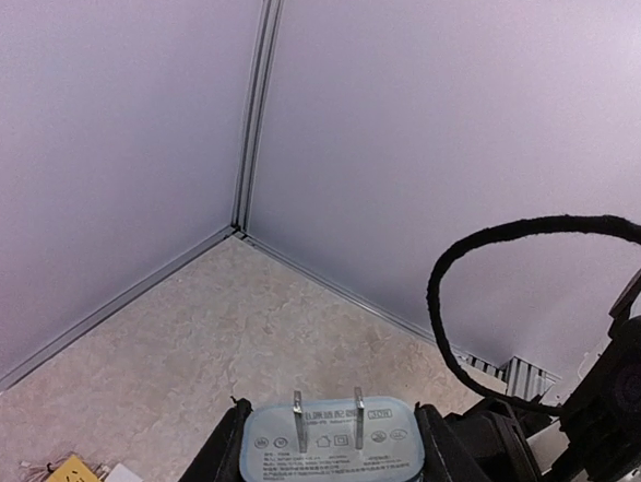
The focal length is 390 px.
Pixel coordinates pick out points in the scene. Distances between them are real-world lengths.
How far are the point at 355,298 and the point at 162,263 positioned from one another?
0.432 meters

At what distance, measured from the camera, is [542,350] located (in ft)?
2.366

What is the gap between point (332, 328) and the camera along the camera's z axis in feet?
2.435

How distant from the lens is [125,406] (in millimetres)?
509

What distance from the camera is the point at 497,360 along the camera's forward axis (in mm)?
789

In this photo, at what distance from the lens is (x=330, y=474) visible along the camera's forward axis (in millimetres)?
73

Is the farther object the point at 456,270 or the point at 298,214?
the point at 298,214

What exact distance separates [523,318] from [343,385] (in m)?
0.399

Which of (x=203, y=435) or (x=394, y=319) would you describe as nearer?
(x=203, y=435)

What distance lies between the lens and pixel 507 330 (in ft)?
2.451

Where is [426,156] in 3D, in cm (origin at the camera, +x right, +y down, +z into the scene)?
(19.4, -15.3, 67.7)

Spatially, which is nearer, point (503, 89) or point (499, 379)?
point (503, 89)

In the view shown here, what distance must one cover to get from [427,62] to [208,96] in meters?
0.406

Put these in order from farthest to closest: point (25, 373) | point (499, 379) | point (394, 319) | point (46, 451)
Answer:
point (394, 319) → point (499, 379) → point (25, 373) → point (46, 451)

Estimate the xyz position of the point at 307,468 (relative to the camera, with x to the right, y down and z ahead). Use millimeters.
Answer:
(-3, 50, 74)

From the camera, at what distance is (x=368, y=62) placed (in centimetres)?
65.2

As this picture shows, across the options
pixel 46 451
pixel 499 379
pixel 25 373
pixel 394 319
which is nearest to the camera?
pixel 46 451

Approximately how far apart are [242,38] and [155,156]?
287 mm

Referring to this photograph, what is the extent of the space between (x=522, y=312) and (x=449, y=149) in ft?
1.204

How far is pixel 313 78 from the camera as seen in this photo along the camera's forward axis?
28.33 inches

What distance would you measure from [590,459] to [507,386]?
2.372ft

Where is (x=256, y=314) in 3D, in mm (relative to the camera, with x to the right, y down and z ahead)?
(-124, 141, 728)

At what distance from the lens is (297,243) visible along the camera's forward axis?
0.922 meters
